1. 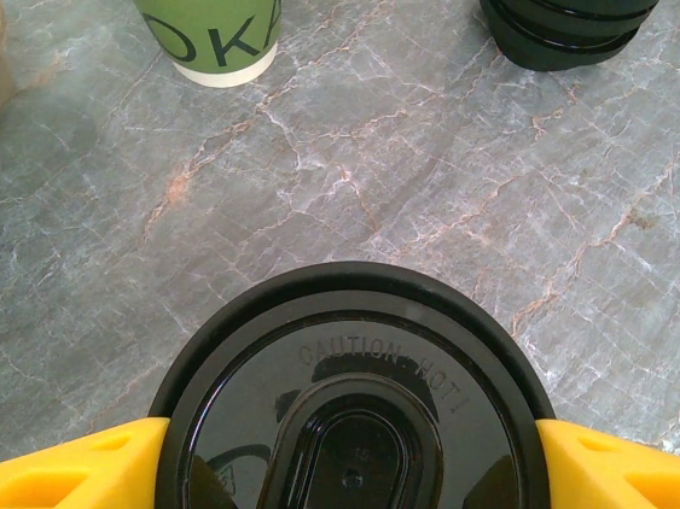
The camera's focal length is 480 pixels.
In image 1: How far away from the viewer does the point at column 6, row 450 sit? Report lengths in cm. 19.7
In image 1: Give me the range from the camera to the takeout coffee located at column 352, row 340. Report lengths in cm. 8.9
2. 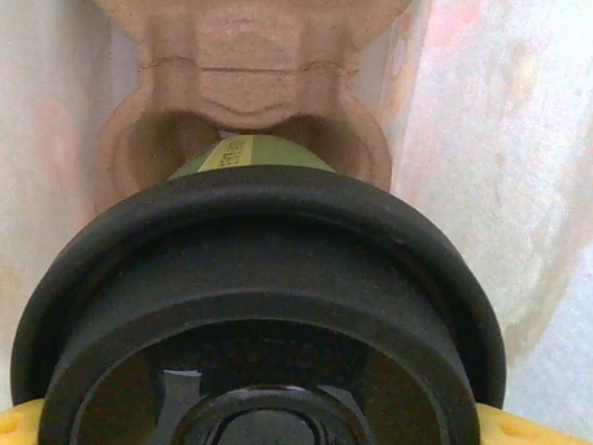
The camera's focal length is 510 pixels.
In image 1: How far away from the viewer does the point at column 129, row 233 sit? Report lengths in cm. 23.0
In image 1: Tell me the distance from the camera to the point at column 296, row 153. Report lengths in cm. 24.8
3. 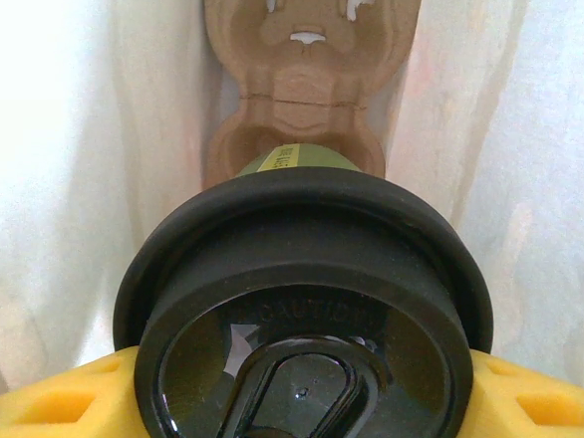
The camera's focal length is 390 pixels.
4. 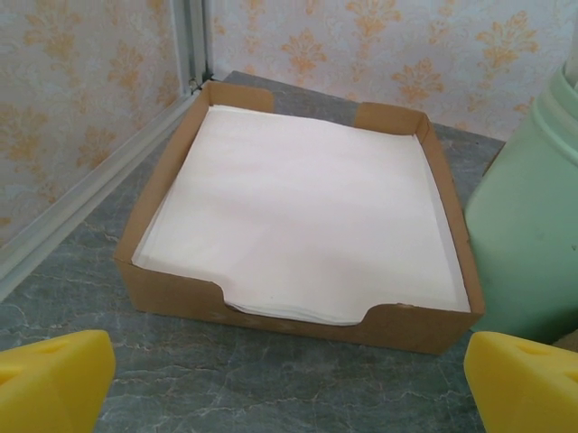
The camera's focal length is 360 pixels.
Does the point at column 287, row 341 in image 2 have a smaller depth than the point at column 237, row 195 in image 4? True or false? True.
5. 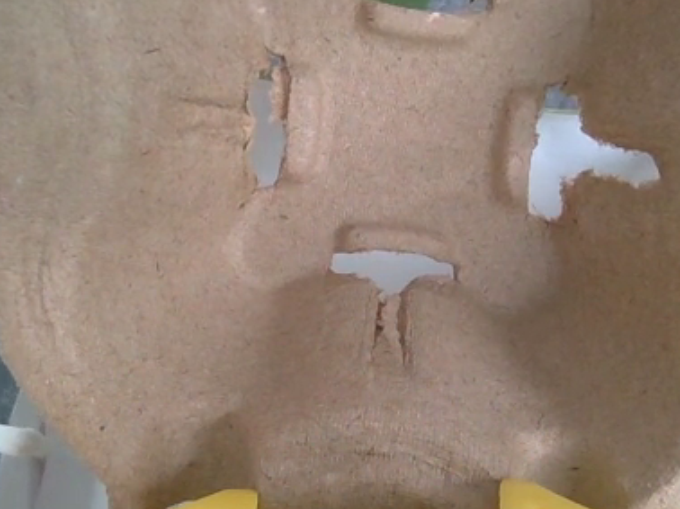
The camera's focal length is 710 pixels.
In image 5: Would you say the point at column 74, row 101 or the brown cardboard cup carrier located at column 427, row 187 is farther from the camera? brown cardboard cup carrier located at column 427, row 187
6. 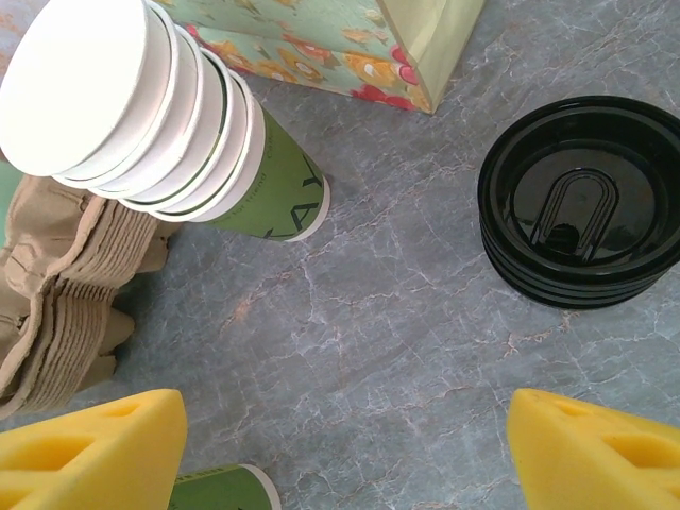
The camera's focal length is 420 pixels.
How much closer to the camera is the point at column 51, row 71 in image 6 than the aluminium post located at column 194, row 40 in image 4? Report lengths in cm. 28.3
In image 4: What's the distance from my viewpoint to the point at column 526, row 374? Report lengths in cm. 7.2
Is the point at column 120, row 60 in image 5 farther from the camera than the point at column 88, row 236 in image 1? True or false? False.
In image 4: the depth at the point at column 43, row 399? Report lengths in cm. 6.9
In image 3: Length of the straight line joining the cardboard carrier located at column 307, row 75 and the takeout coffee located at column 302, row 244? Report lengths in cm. 17.3
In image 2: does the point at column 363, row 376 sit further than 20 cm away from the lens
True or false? False.
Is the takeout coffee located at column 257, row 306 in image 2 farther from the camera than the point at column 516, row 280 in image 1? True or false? False.
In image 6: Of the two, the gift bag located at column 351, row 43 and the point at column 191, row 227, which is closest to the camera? gift bag located at column 351, row 43
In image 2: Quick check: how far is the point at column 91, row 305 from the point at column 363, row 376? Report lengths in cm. 4.1
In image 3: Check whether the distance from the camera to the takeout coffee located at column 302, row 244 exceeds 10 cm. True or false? False.
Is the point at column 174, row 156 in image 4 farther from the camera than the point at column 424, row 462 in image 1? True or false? True.
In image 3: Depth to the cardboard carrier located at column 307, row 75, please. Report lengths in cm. 21.8
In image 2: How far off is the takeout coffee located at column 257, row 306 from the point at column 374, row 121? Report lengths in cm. 13.2
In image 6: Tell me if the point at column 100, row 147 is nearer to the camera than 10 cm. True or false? False.
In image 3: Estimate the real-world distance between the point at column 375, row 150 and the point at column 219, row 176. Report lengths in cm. 9.5
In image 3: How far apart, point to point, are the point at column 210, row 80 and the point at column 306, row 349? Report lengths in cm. 18.7
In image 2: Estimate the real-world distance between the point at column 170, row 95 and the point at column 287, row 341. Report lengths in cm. 12.3
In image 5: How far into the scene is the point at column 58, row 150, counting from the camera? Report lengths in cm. 8.8
